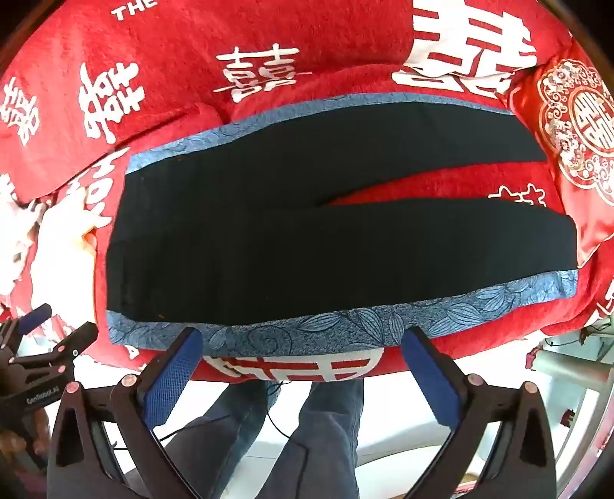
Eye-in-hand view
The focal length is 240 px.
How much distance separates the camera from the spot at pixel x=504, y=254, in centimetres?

Around 23 centimetres.

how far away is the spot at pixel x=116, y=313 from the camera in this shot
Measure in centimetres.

I'd say 28 centimetres.

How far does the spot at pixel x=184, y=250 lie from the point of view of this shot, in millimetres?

Roughly 290 millimetres.

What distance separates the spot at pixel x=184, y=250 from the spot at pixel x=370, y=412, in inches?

My estimate is 34 inches.

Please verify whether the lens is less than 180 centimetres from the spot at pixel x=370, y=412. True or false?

true

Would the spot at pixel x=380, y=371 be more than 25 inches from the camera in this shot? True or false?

false

